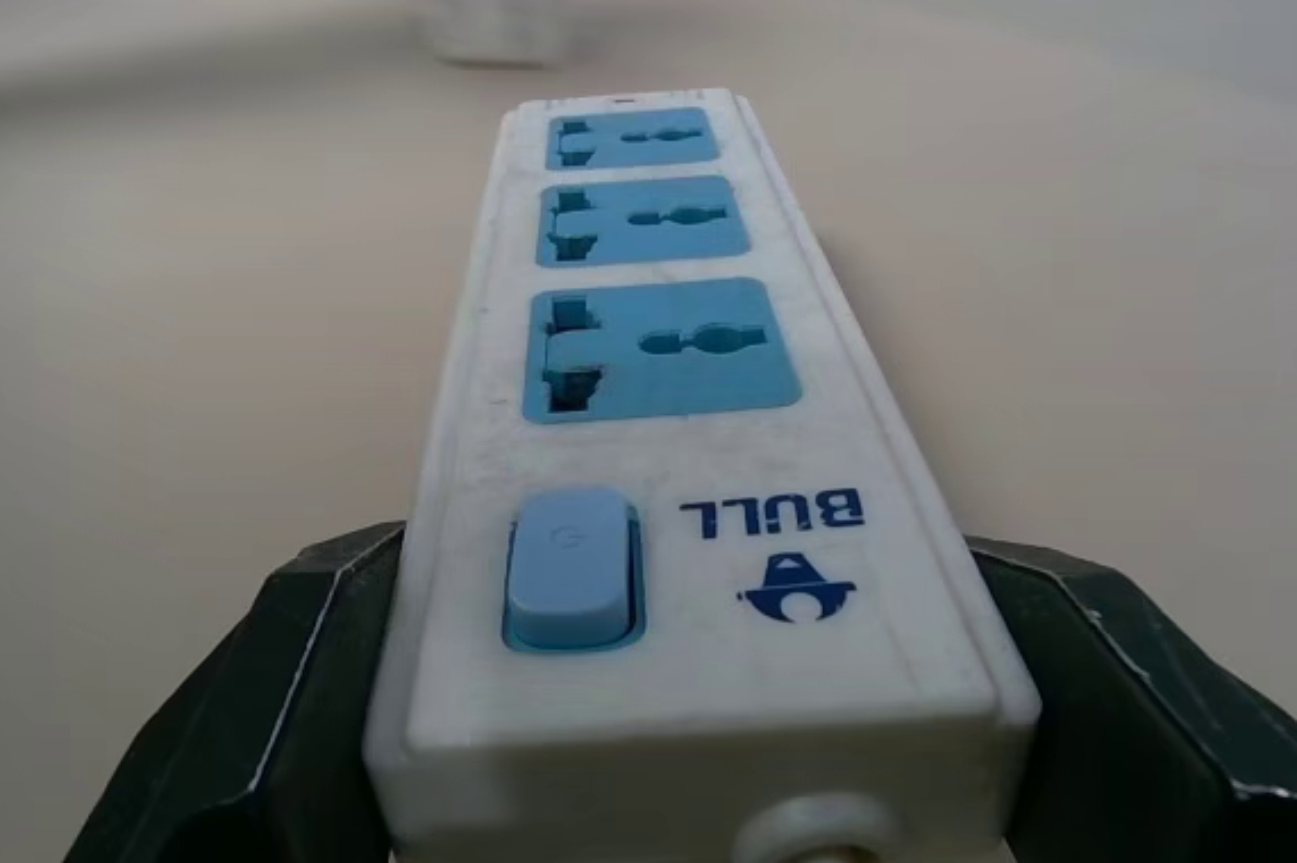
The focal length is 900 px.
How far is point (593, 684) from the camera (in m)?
0.070
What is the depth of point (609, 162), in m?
0.160
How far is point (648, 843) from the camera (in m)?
0.074
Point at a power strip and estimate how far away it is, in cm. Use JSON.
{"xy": [698, 650], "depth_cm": 7.2}
